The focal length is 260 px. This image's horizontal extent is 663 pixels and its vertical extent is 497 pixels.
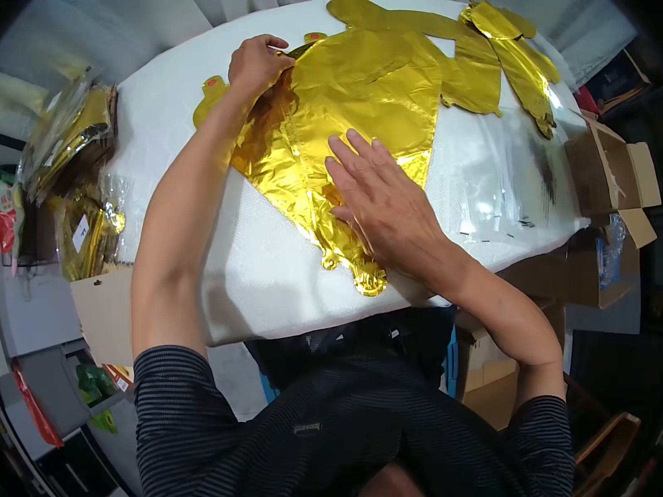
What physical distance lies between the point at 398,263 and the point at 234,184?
23.7 centimetres

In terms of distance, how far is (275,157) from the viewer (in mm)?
326

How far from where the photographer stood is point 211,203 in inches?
10.13

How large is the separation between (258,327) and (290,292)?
65 millimetres

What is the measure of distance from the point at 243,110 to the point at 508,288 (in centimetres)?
37.3

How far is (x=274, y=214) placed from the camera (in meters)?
0.322

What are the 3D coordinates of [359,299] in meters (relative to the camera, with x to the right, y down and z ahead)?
(0.036, 0.064, 0.318)

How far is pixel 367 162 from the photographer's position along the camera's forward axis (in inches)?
9.88

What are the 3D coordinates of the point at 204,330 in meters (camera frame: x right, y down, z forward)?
(-0.180, 0.115, 0.318)

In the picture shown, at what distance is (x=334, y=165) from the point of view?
0.267 meters

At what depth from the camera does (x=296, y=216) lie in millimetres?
320

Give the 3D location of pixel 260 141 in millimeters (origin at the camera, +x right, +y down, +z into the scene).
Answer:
(-103, -160, 346)

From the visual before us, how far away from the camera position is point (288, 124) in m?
0.327

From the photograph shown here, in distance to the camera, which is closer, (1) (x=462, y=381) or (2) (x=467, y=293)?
(2) (x=467, y=293)

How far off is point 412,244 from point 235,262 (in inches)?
8.78

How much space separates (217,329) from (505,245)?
17.16 inches

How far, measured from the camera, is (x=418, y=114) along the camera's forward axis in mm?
323

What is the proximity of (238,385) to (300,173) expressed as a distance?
112.2cm

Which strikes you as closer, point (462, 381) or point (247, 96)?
point (247, 96)

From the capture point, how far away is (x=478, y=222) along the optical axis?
31.7cm
